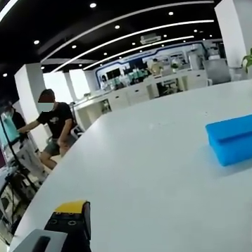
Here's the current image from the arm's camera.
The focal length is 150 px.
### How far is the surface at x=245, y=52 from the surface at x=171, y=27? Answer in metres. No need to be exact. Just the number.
3.0

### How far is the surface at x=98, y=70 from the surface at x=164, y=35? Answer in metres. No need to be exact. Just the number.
2.7

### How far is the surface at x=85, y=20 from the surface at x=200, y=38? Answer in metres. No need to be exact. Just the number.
3.8

